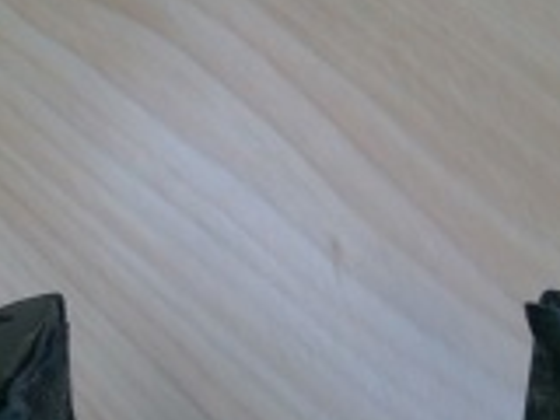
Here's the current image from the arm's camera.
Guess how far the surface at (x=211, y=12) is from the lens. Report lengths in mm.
The camera is 202 mm from the surface at (x=211, y=12).

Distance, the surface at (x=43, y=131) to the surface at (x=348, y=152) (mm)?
Somewhere around 72 mm.

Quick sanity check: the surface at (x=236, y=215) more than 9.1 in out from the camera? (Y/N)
N

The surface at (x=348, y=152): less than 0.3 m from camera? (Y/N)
Y

